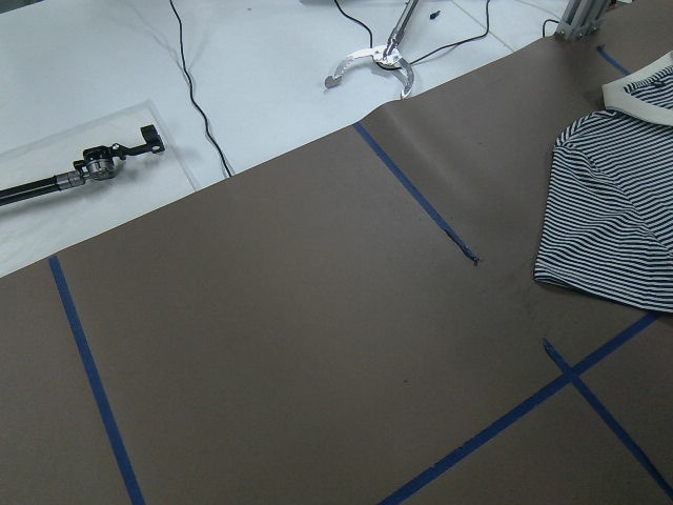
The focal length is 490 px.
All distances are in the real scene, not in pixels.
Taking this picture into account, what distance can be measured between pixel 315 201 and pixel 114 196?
0.33 metres

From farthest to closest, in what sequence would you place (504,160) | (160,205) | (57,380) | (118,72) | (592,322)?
(118,72) → (160,205) → (504,160) → (592,322) → (57,380)

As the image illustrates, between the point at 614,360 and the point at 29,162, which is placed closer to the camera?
the point at 614,360

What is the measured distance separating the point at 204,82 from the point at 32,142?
290mm

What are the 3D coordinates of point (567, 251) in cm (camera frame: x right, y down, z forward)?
(26.0, -0.4, 55.3)

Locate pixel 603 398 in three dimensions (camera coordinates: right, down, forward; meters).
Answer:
(0.257, 0.138, 0.471)

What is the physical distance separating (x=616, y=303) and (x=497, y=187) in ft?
0.61

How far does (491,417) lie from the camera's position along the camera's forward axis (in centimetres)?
46.2

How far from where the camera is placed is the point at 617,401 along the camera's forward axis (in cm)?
47.0

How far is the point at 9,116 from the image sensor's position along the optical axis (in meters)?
0.80

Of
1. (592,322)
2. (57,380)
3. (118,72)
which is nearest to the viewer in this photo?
(57,380)

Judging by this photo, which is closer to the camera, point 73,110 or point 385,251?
point 385,251

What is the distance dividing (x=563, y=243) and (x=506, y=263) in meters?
0.07

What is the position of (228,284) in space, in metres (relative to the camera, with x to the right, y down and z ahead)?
(-0.117, 0.032, 0.531)

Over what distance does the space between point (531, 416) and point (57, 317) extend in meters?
0.49

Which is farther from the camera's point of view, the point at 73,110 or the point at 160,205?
the point at 73,110

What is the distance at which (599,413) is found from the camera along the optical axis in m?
0.46

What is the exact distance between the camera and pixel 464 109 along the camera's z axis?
2.195ft

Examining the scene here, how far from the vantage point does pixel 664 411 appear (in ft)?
1.53

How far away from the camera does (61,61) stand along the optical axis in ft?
2.85

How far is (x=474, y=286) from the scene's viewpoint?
20.95 inches

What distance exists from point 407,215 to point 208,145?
1.201ft

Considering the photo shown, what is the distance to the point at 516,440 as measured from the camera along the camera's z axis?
1.481 feet
